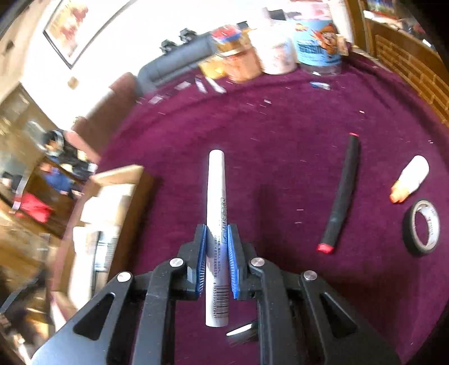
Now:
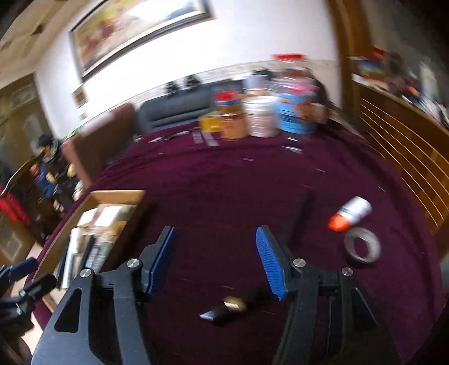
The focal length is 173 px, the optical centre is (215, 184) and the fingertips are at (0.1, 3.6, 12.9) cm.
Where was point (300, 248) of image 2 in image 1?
[352, 228]
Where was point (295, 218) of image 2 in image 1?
[344, 183]
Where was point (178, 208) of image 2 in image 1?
[185, 178]
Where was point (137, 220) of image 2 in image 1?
[141, 202]
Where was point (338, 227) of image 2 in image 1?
[398, 198]
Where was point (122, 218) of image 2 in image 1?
[124, 202]
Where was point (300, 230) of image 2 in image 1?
[350, 200]
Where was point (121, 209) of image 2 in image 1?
[123, 191]
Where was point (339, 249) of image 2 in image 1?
[400, 229]
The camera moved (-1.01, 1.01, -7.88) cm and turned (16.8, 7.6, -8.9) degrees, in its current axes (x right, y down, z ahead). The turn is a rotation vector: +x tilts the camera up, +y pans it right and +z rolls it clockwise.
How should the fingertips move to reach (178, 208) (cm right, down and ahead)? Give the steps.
Same point in image 1: (185, 178)
Lens distortion: small
With the camera's turn undone = (185, 178) rotated by (-16.8, -7.6, 8.9) degrees = (157, 223)
Parallax in x = 157 - 178 = -21 px
Pixels from centre = 157 - 215 = -58 px
Depth = (focal length * move right - pixels from centre * move ahead) / parallax = (173 * (-1.01) - (-58) * (-7.88)) / (-21) = (-174.73 - 457.04) / (-21) = -631.77 / (-21) = 30.1 cm
Right of the camera ≈ -6.6 cm
Down from the camera ≈ 4.3 cm
Offset = (right, down, depth) - fingertips = (-6.6, 4.3, 30.1) - (0.1, 3.6, 12.9) = (-6.7, 0.7, 17.2) cm
Between the fingers? no
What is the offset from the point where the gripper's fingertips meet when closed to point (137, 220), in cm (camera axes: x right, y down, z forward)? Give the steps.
Same point in image 1: (141, 202)
Lens distortion: small
With the camera's turn undone = (141, 202) rotated by (-16.8, -7.6, 8.9) degrees = (99, 244)
Parallax in x = 99 - 137 = -38 px
Pixels from centre = 99 - 215 = -116 px
Depth = (focal length * move right - pixels from centre * move ahead) / parallax = (173 * (-1.01) - (-116) * (-7.88)) / (-38) = (-174.73 - 914.08) / (-38) = -1088.81 / (-38) = 28.7 cm
Right of the camera ≈ -14.2 cm
Down from the camera ≈ 6.5 cm
Offset = (right, down, depth) - fingertips = (-14.2, 6.5, 28.7) - (0.1, 3.6, 12.9) = (-14.3, 2.9, 15.8) cm
Between the fingers? no
